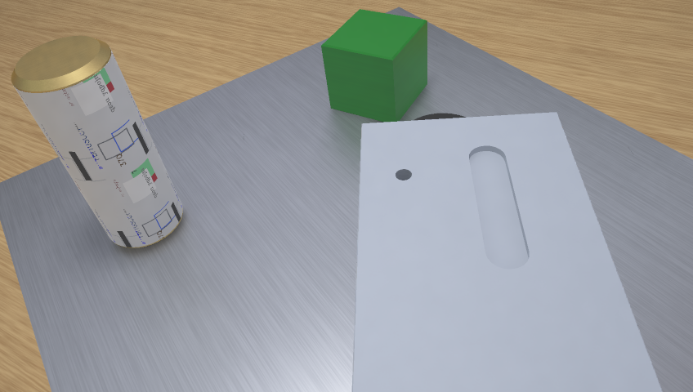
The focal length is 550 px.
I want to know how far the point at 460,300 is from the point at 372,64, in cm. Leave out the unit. 22.9
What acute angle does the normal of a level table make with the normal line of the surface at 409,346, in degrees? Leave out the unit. 0
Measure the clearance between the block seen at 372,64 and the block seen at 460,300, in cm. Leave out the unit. 9.1
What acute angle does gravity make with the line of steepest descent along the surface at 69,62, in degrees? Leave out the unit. 90
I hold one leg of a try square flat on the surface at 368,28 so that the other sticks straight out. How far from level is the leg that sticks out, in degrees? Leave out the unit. 90
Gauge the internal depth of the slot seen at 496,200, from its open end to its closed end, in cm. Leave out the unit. 0.4
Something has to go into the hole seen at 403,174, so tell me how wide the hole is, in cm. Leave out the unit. 0.9
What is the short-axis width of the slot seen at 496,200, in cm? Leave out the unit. 1.9
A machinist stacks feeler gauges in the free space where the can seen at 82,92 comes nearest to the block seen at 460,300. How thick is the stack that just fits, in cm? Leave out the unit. 13.2
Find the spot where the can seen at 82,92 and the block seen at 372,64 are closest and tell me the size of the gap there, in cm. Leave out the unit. 14.7
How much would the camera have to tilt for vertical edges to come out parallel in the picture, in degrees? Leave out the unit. 45
